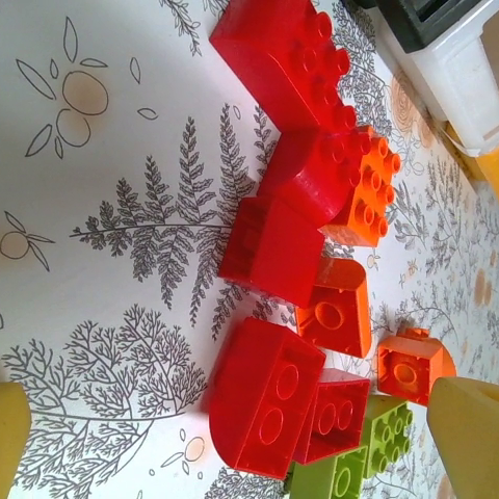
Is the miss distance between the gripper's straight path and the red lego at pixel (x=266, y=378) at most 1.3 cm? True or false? False
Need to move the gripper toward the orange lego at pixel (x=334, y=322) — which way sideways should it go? Right
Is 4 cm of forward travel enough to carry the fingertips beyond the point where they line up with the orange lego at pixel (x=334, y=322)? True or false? False
